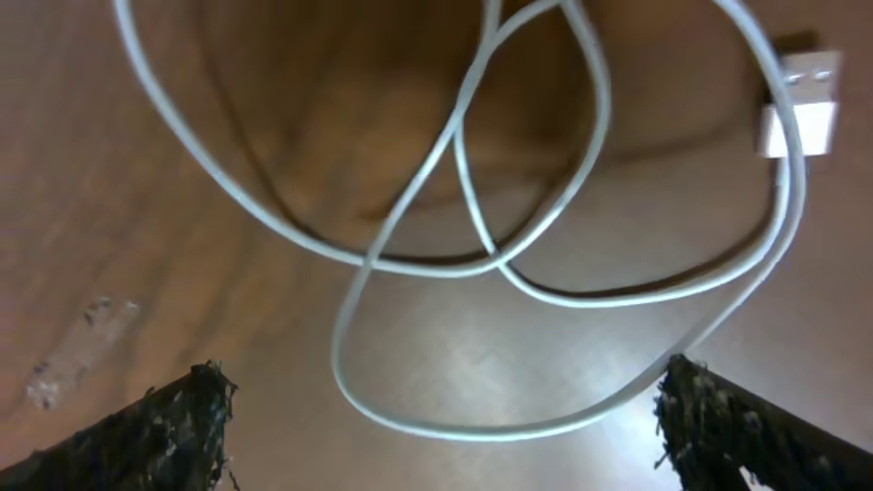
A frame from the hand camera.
1. What is the plug's position relative to the fingertips, in the tool frame?
A. left by 9.9 centimeters, down by 6.5 centimeters and forward by 5.3 centimeters
B. left by 9.9 centimeters, up by 6.5 centimeters and forward by 5.3 centimeters
C. right by 9.9 centimeters, down by 6.5 centimeters and forward by 5.3 centimeters
D. right by 9.9 centimeters, up by 6.5 centimeters and forward by 5.3 centimeters
D
